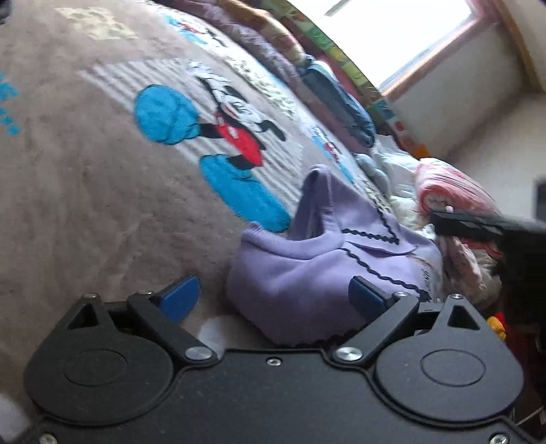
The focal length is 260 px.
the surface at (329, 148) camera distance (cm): 74.0
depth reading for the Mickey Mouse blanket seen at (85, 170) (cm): 10.9
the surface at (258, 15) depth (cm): 101.1
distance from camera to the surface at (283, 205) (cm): 25.7
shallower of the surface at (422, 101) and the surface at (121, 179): surface at (121, 179)
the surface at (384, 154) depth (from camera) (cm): 135.8
